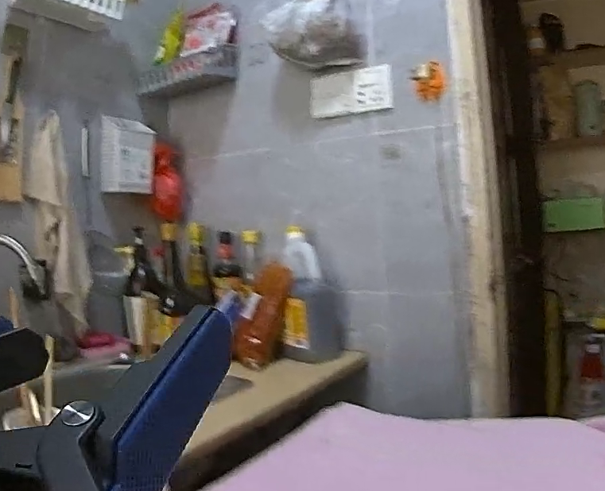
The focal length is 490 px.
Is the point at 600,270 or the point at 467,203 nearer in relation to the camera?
the point at 467,203

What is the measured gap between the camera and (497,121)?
887mm

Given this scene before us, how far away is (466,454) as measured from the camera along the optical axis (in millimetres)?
466

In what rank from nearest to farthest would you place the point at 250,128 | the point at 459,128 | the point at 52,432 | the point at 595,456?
1. the point at 52,432
2. the point at 595,456
3. the point at 459,128
4. the point at 250,128

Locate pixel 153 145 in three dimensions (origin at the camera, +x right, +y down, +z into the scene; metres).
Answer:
(-0.355, -0.215, 1.087)

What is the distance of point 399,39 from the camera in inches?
33.58

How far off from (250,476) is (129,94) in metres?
0.94

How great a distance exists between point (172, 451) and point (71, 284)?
3.055 ft

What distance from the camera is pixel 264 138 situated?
104.0 cm

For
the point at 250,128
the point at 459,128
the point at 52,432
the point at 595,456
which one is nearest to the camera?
the point at 52,432

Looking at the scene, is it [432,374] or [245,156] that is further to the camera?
[245,156]

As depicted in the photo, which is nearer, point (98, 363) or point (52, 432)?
point (52, 432)

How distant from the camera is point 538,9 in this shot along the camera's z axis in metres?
1.84

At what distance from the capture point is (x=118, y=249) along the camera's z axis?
1.08 m

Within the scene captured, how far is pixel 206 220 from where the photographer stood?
1.16 meters

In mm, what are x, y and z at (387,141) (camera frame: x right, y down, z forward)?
(156, -192, 881)

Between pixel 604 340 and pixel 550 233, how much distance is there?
552 mm

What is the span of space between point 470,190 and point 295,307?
1.246 feet

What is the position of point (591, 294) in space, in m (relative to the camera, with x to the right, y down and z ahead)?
(1.208, 0.247, 1.819)

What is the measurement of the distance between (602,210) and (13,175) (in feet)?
6.22

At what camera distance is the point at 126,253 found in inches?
42.80

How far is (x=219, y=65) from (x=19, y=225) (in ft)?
1.82

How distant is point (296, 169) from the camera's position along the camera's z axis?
998 millimetres
